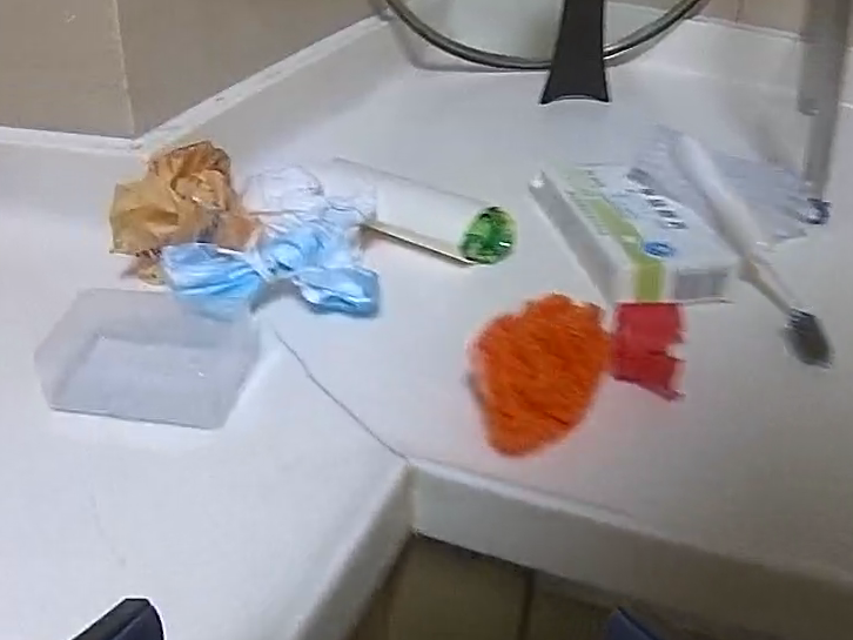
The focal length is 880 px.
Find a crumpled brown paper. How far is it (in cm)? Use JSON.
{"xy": [179, 208], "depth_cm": 39.1}
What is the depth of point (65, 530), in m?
0.314
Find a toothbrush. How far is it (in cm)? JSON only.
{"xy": [747, 256], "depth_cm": 42.7}
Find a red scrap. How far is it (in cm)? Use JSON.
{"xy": [646, 345], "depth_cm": 35.7}
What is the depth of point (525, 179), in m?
0.547
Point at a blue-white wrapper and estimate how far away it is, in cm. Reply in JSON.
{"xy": [280, 256], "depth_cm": 40.7}
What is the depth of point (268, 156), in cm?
57.1
